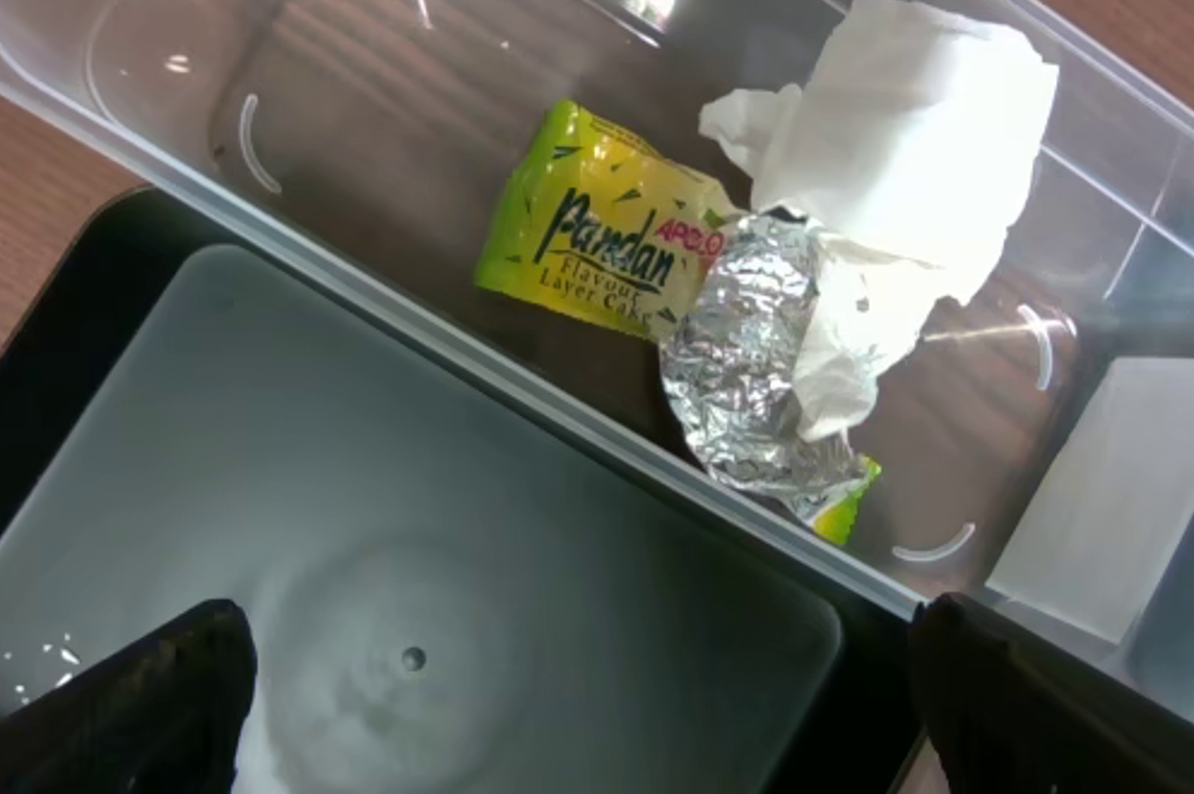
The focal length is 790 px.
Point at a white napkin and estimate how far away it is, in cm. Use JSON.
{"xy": [894, 152], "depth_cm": 20.0}
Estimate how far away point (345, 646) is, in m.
0.241
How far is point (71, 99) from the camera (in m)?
0.144
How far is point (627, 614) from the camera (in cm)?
25.3
